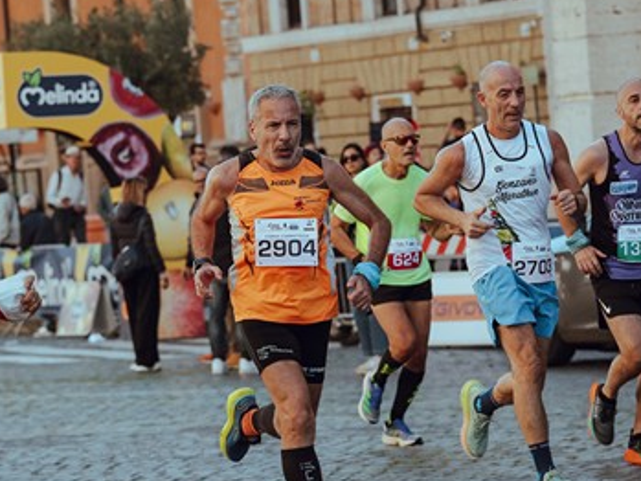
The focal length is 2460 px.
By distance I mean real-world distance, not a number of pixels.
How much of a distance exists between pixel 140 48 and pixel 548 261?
3511 centimetres

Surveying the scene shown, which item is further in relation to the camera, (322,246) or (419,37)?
(419,37)

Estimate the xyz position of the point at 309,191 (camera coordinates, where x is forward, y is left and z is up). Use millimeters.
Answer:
(10015, 45, 198)

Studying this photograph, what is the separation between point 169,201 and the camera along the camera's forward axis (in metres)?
27.4

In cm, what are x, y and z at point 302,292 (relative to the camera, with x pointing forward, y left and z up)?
(993, 7, -21)

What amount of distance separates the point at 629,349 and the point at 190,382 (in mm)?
8833

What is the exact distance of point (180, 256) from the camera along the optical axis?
88.3ft

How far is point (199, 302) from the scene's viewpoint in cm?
2660

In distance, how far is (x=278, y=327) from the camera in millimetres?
9837

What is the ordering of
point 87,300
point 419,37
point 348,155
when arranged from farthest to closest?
1. point 419,37
2. point 87,300
3. point 348,155

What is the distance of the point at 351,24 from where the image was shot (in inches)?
1750

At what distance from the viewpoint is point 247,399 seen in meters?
10.7

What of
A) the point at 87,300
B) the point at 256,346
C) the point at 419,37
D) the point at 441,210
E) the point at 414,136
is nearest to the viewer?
the point at 256,346

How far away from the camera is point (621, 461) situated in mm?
12335

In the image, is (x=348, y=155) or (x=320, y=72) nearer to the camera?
(x=348, y=155)

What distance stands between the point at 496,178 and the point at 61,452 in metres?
4.66

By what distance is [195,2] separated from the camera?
4825cm

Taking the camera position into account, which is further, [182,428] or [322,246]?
[182,428]

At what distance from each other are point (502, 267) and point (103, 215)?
18858 millimetres

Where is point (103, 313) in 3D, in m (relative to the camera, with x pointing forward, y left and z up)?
(27.60, 2.43, -0.81)

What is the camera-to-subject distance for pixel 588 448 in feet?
42.8

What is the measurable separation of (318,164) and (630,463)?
2.94m

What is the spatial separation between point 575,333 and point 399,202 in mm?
3638
